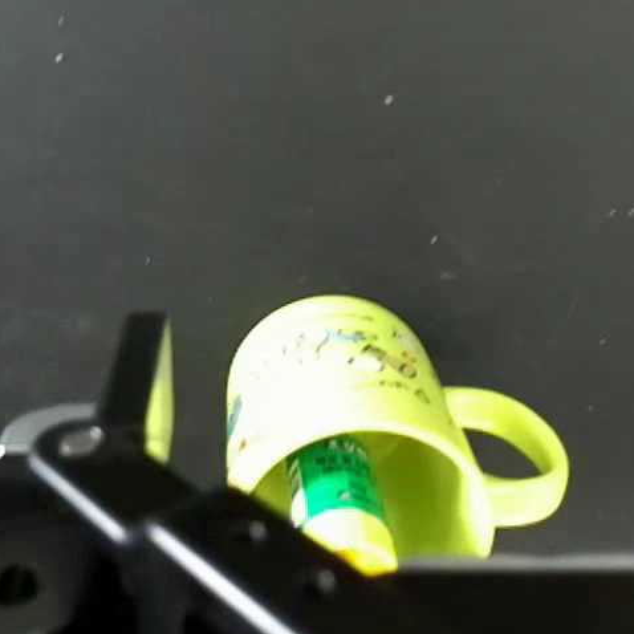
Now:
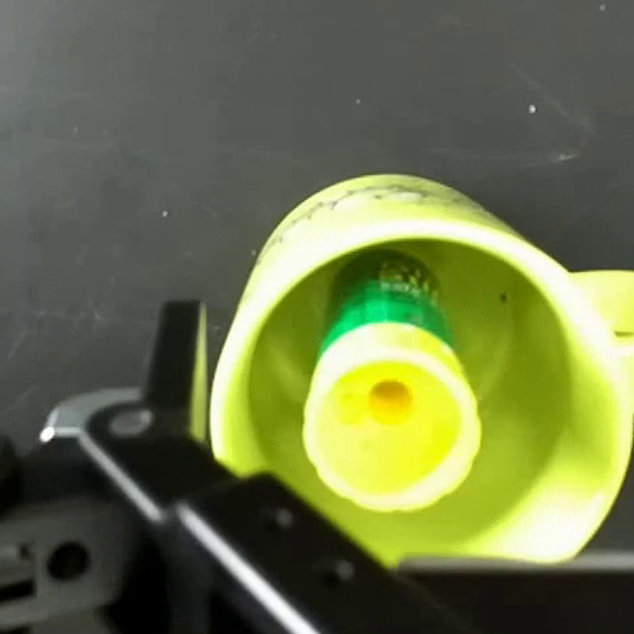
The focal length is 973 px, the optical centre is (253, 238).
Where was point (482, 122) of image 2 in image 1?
[397, 241]
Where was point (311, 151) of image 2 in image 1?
[268, 237]
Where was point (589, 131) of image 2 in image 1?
[470, 262]
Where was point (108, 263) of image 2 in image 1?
[95, 287]
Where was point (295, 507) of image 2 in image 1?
on the gripper
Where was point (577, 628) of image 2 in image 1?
on the gripper
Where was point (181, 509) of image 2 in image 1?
on the gripper
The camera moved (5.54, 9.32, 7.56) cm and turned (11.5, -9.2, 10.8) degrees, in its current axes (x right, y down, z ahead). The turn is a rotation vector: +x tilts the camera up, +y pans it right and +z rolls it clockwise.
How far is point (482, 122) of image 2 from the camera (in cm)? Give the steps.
Match in image 1: (397, 241)
Lens distortion: small
Without the rotation = (397, 241) rotated by (-11.5, 9.2, -10.8) degrees = (583, 398)
Parallax in y = 398 - 122 = 276 px
Pixels from centre = 398 - 238 = 160 px
Depth = (focal length × move down - pixels from centre × move ahead) / parallax = (973 × 9.32 - 160 × 7.56) / 276 = (9068.36 - 1209.6) / 276 = 7858.76 / 276 = 28.5 cm
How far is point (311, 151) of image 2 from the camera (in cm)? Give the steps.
Match in image 1: (268, 237)
Lens distortion: small
Without the rotation = (268, 237) rotated by (-11.5, 9.2, -10.8) degrees = (446, 418)
Parallax in y = 418 - 151 = 267 px
Pixels from centre = 418 - 238 = 180 px
Depth = (focal length × move down - pixels from centre × move ahead) / parallax = (973 × 9.32 - 180 × 7.56) / 267 = (9068.36 - 1360.8) / 267 = 7707.56 / 267 = 28.9 cm
